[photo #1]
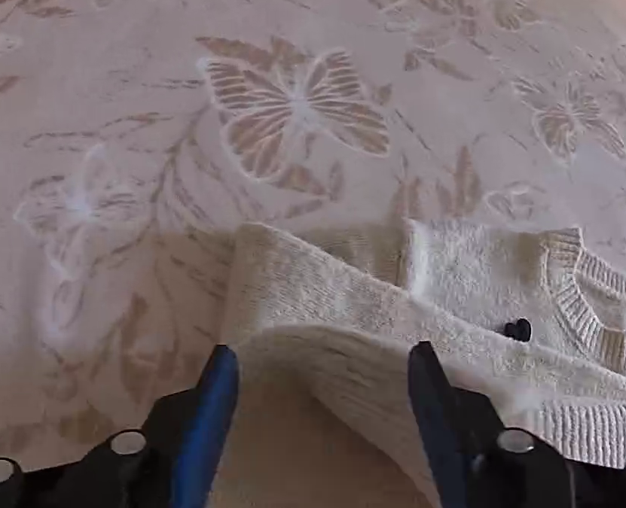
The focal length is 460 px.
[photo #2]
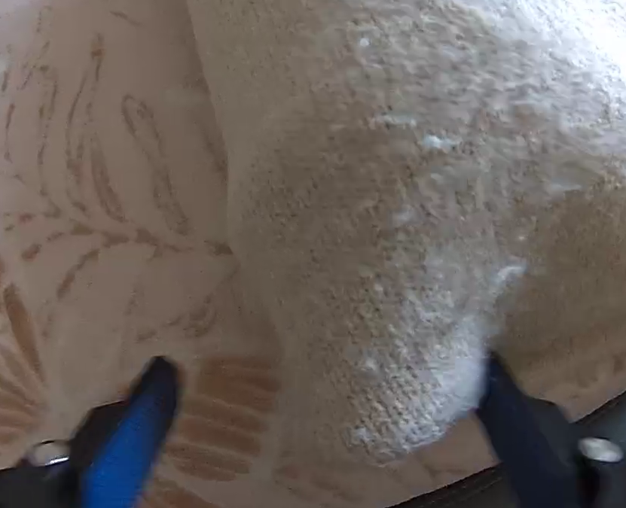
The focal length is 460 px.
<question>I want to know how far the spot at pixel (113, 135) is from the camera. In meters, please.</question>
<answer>The camera sees the spot at pixel (113, 135) at a depth of 0.170 metres.</answer>
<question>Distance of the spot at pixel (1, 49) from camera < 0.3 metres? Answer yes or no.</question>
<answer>Yes.</answer>
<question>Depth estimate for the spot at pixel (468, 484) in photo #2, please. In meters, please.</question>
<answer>Along the camera's viewing axis, the spot at pixel (468, 484) in photo #2 is 0.161 metres out.</answer>
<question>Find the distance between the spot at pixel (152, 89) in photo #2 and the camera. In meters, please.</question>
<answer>Judging by eye, the spot at pixel (152, 89) in photo #2 is 0.179 metres from the camera.</answer>
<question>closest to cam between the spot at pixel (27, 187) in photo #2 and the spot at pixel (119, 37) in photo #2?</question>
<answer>Of the spot at pixel (27, 187) in photo #2 and the spot at pixel (119, 37) in photo #2, nearest the camera position is the spot at pixel (27, 187) in photo #2.</answer>
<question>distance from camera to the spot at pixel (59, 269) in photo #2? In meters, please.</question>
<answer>Relative to the camera, the spot at pixel (59, 269) in photo #2 sits at a depth of 0.150 metres.</answer>
